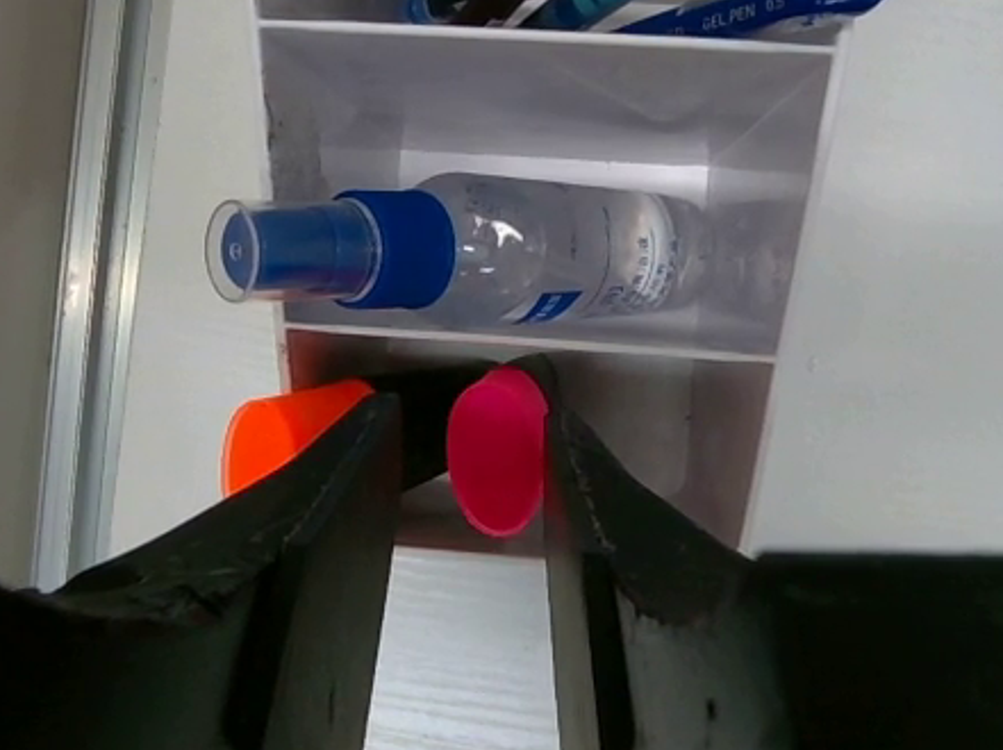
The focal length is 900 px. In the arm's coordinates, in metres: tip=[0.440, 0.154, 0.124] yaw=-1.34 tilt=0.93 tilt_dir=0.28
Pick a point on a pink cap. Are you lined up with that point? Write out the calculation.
Pink cap: pixel (494, 423)
Spot straight below the gripper: (469, 421)
Gap right in the picture ≈ 0.004 m
Gap up in the picture ≈ -0.001 m
Picture right, in the arm's axes = (cos(yaw), sin(yaw)) = (cos(-1.34), sin(-1.34)) = (0.229, -0.973)
Picture up, in the arm's axes = (-sin(yaw), cos(yaw)) = (0.973, 0.229)
Move = gap right × picture right + gap up × picture up = 0.004 × (0.229, -0.973) + (-0.001) × (0.973, 0.229) = (0.000, -0.004) m
Target = tip + move = (0.440, 0.154) + (0.000, -0.004) = (0.440, 0.150) m
Distance to move = √(0.000² + (-0.004)²) = 0.004 m
Lined up (within 0.02 m)? 0.004 < 0.02, so yes
